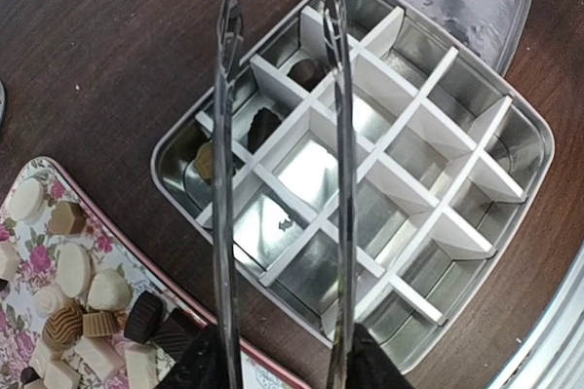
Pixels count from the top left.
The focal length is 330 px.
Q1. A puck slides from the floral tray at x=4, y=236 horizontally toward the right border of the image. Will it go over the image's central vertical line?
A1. yes

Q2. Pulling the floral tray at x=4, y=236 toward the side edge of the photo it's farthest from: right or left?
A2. right

